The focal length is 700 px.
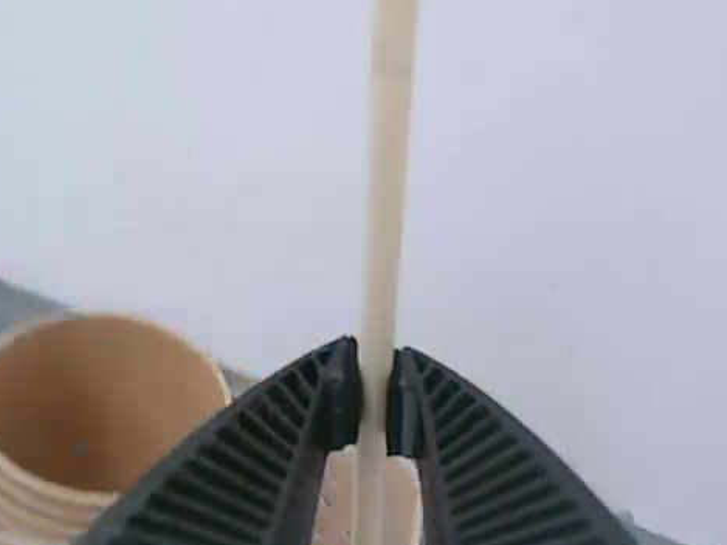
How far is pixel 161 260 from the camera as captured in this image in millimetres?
477

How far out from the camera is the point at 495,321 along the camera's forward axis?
0.44 meters

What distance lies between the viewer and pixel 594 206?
0.39 meters

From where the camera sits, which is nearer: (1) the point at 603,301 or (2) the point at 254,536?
(2) the point at 254,536

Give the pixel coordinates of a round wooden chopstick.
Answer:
(391, 93)

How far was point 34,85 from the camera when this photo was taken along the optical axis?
0.44 m

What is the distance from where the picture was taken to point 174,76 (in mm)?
413

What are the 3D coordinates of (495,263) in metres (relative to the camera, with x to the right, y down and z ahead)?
(0.079, -0.005, 0.421)

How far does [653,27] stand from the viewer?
346mm

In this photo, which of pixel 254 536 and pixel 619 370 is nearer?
pixel 254 536

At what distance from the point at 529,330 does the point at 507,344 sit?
1.7 centimetres

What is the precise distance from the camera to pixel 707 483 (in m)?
0.46

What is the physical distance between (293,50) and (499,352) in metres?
0.22

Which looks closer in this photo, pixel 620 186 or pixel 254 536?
pixel 254 536

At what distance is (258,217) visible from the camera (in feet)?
1.45

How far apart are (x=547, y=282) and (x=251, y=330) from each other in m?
0.20

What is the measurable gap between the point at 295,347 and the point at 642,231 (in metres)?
0.23

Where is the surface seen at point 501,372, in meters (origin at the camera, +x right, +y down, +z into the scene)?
(0.089, 0.064, 0.454)
